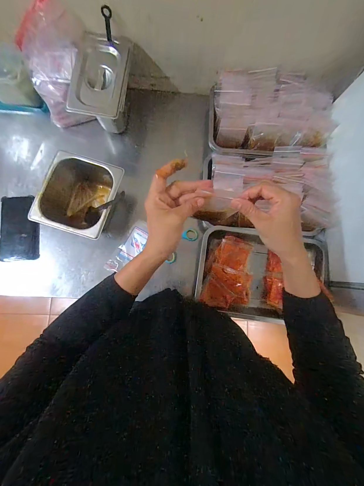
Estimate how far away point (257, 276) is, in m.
0.506
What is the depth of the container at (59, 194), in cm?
51.8
